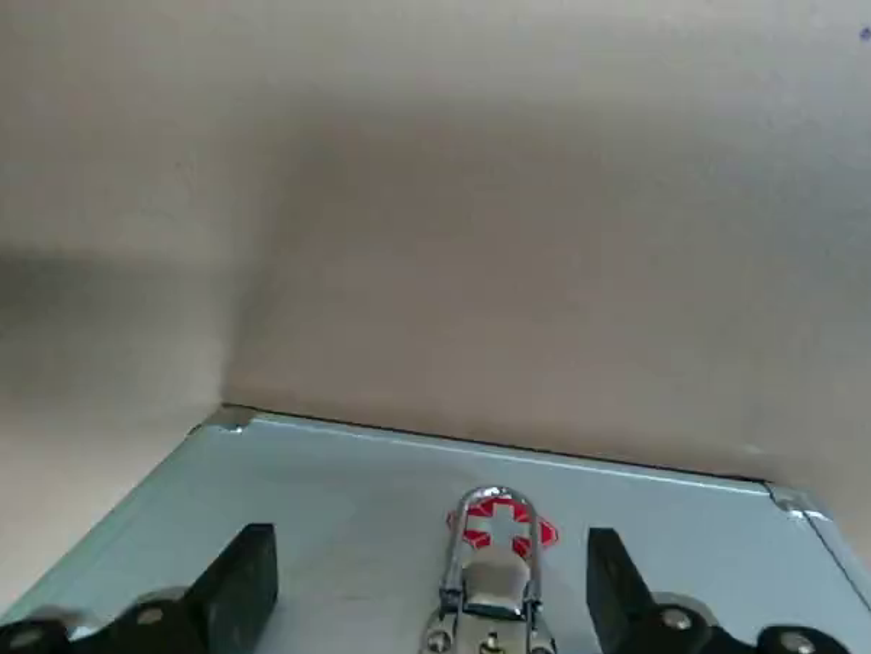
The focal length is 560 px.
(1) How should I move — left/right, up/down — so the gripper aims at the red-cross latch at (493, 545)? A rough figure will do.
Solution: The offset is 16 millimeters to the right and 6 millimeters down.
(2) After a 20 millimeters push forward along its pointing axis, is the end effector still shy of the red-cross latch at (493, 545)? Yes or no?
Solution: No.
